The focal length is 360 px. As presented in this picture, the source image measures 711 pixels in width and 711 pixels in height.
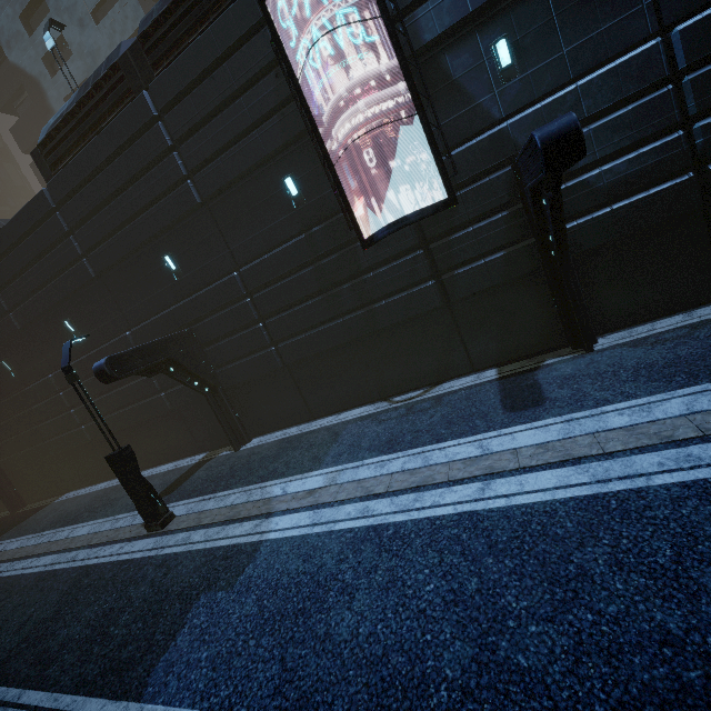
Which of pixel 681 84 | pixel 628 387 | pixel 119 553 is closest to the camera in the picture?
pixel 628 387

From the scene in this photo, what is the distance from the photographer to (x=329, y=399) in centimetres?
1274

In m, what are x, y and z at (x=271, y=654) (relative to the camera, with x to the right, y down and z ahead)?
(-1.11, 3.95, 4.69)

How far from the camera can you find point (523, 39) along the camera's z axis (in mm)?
8070

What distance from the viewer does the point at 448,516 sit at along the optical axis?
224 inches

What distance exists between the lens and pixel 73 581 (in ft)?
30.1

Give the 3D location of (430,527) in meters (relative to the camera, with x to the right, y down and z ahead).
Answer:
(1.19, 2.71, 5.62)

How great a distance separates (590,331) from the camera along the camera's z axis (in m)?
9.11

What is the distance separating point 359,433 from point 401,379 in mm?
2472

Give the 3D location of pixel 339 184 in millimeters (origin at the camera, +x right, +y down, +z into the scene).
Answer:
(-437, -4628, 9648)

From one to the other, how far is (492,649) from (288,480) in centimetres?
655

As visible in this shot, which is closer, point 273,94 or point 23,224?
point 273,94

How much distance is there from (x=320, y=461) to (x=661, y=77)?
11605 mm

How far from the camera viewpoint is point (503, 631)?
3.76m

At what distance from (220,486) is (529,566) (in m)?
9.33

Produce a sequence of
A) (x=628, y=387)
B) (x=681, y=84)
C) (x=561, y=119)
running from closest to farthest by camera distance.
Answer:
1. (x=561, y=119)
2. (x=628, y=387)
3. (x=681, y=84)

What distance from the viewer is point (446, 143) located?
29.2 feet

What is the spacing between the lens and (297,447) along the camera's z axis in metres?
11.4

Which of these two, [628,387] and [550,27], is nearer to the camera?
[628,387]

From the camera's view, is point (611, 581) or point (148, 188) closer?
point (611, 581)

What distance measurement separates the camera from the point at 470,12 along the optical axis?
8.05m

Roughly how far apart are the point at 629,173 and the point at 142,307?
15897 millimetres

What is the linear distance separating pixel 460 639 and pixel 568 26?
11.6 m
